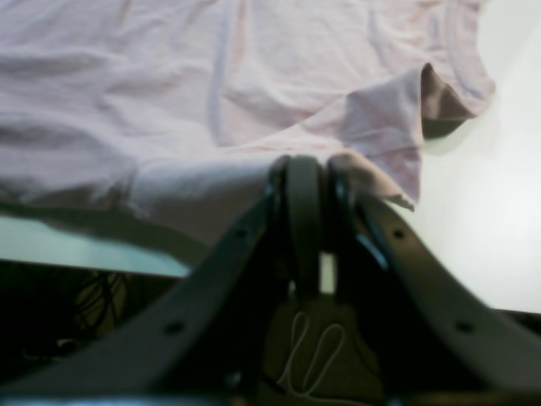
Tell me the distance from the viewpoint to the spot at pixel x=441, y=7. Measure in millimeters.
about 296 millimeters
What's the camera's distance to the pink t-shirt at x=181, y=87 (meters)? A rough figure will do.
about 0.28 meters
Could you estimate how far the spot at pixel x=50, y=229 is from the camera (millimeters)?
about 256 millimeters
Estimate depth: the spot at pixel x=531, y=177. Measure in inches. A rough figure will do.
about 9 inches
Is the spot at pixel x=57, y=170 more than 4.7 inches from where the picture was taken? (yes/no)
yes
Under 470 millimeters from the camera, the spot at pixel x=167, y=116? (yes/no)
yes
